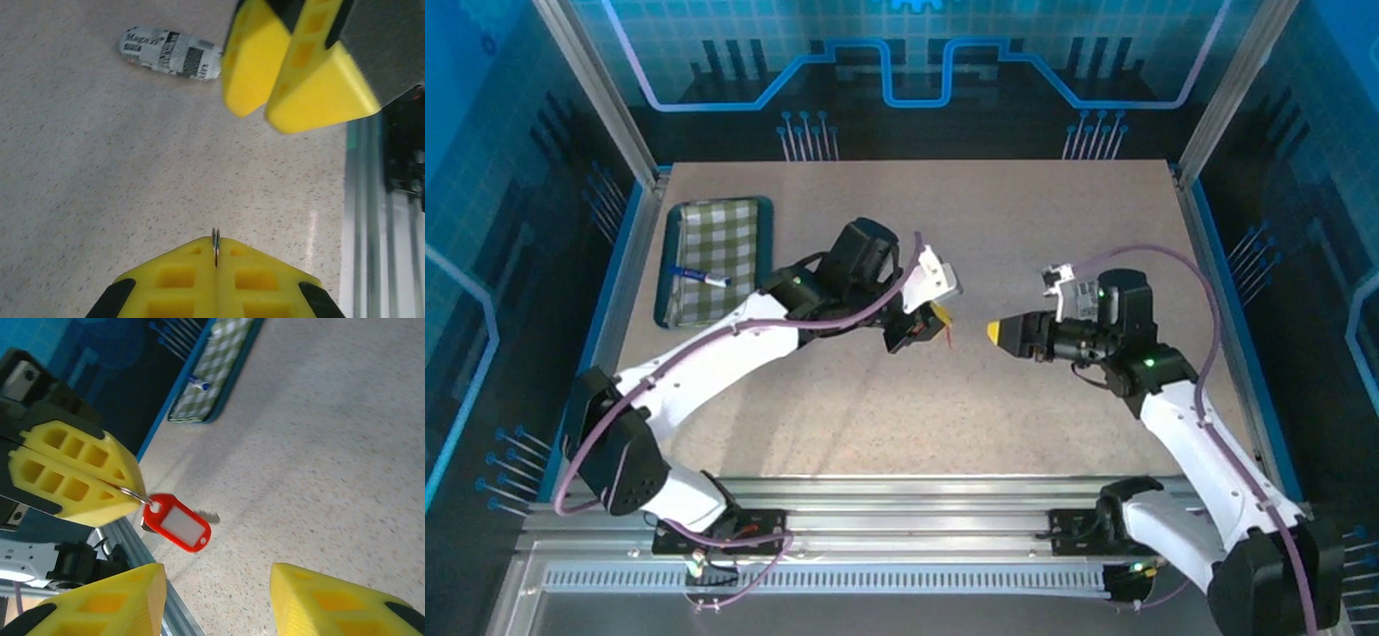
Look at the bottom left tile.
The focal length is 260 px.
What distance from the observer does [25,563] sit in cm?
41.2

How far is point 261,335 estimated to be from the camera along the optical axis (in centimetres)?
53.3

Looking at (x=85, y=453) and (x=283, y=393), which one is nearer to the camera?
(x=85, y=453)

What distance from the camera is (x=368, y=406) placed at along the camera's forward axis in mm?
301

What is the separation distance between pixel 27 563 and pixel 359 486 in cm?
49.1

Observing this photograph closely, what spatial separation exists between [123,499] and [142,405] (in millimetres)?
703

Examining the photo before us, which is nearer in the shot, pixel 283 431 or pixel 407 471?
pixel 407 471

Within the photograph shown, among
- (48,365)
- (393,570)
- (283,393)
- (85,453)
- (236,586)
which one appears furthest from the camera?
(48,365)

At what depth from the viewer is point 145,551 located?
0.531 metres

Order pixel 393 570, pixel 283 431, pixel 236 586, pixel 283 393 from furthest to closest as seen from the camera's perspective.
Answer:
pixel 283 393 → pixel 283 431 → pixel 236 586 → pixel 393 570

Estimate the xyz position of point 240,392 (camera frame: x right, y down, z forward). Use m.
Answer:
(0.052, -0.172, 0.508)

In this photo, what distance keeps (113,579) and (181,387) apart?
0.675 meters

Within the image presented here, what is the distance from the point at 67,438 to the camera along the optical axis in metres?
0.134

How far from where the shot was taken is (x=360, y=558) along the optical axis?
0.247 m

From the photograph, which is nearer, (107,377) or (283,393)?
(283,393)

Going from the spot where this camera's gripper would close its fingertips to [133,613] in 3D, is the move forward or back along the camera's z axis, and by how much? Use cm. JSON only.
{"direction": "back", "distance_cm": 3.1}

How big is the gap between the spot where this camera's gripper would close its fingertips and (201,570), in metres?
0.319

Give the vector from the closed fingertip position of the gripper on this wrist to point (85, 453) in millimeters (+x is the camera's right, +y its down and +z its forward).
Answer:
(-68, -48, 42)

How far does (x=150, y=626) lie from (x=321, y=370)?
40.4 centimetres

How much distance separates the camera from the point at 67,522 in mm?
755

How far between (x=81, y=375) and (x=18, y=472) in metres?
0.655

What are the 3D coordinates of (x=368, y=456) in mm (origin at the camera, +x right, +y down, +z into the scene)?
(168, -25, 279)

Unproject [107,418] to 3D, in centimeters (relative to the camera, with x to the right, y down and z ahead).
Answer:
(-29.9, -17.2, 73.3)

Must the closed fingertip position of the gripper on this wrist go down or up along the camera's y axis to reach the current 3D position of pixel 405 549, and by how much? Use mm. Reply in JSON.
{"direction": "down", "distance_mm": 26}

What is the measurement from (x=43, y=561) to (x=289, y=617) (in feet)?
1.565

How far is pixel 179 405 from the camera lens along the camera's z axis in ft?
2.177

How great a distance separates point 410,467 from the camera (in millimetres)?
246
